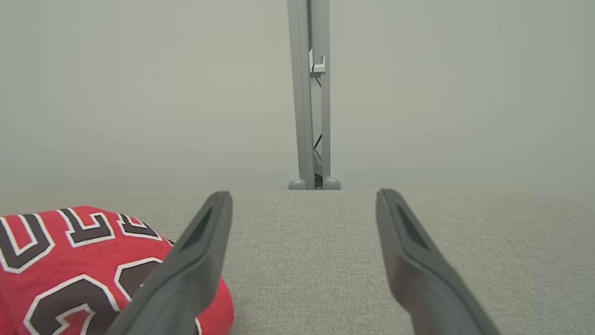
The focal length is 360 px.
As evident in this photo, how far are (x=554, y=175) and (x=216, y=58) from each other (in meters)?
0.731

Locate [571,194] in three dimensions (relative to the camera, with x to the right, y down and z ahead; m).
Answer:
(0.582, 0.057, 0.749)

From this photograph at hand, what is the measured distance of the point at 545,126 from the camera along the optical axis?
0.696 meters

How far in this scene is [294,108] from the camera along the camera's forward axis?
73.2 cm

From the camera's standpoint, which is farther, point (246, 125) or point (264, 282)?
point (246, 125)

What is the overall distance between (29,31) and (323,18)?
1.894 ft

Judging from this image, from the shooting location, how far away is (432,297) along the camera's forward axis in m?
0.072

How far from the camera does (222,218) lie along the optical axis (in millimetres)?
95

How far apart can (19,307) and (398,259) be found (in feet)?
0.598

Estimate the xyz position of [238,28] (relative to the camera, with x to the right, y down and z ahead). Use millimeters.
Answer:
(-111, -260, 674)

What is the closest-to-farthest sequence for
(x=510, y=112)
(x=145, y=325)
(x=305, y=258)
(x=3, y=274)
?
(x=145, y=325) < (x=3, y=274) < (x=305, y=258) < (x=510, y=112)

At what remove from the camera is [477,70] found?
667mm

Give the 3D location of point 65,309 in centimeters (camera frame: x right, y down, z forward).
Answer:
(-11.5, 7.0, 17.6)

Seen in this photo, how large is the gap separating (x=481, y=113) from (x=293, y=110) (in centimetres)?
37.1

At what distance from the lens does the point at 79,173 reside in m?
0.831

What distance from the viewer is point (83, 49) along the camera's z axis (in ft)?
2.327

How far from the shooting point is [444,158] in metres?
0.749

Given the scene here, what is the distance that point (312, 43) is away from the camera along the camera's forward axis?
0.686m

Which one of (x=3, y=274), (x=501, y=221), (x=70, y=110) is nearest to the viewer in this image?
(x=3, y=274)

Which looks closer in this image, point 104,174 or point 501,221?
point 501,221

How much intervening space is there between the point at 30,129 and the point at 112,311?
2.625 feet

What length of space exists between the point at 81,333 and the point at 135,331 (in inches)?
6.17
